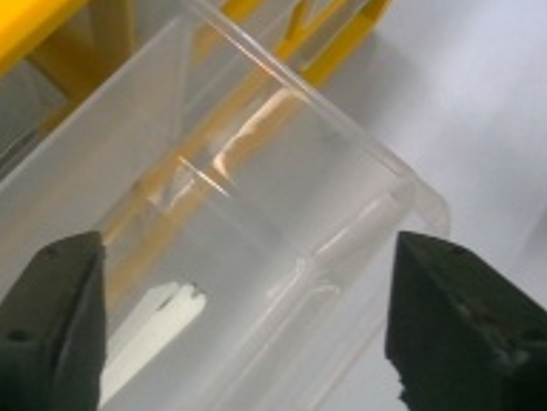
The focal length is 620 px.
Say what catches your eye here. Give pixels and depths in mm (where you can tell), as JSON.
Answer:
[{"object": "table", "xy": [494, 72], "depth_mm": 514}, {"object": "clear plastic drawer", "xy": [180, 272]}]

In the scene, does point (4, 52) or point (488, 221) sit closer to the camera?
point (4, 52)

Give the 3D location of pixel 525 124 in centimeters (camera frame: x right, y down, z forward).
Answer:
(18.9, -6.1, 50.6)

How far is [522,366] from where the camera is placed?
2.82 inches

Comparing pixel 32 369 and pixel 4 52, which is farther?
pixel 4 52

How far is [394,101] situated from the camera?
19.32 inches

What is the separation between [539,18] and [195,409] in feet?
1.344

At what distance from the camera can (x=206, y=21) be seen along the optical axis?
5.83 inches

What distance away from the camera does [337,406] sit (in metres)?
0.413

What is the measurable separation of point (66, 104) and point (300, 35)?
6.75 inches

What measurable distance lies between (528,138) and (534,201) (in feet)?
0.164

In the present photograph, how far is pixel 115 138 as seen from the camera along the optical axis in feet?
0.552

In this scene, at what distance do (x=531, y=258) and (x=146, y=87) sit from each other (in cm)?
38.8

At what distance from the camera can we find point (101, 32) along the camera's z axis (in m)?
0.192

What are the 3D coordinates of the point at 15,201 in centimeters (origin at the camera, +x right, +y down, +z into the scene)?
(-5.9, -0.1, 13.6)

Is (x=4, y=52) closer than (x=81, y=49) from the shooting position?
Yes

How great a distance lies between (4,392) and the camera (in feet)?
0.223

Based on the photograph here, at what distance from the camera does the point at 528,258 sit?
47.3 centimetres
